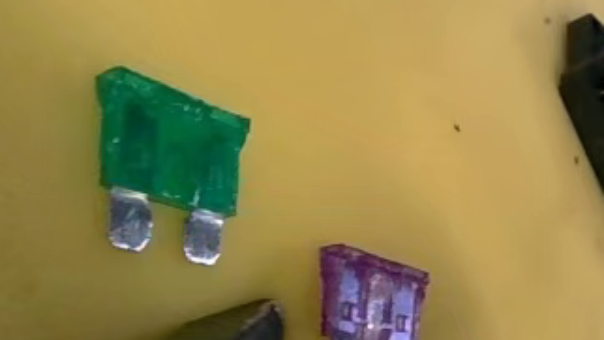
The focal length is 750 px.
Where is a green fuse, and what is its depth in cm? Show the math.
Location: (171, 147)
Endpoints: (101, 155), (236, 177)
Span in the image = √((236 − 101)² + (177 − 155)²) = 137 px
Real span ≈ 1.7 cm
Distance = focal length × real span / span in the image = 750 × 1.7 / 137 = 9.3 cm
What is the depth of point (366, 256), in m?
0.107
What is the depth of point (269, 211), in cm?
10.2
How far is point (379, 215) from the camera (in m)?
0.119
